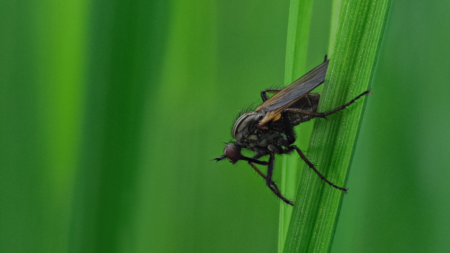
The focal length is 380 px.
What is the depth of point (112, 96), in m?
0.019
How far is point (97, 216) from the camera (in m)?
0.018
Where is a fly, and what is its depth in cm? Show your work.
Pixel: (280, 125)
Opposite edges: (234, 163), (329, 60)
Span in the image = sqrt((329 - 234)^2 + (163 - 60)^2) = 140 px
Physical span: about 1.0 cm
Distance = focal length * physical span / span in the image = 380 * 1.0 / 140 = 2.7 cm
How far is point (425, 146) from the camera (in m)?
0.021
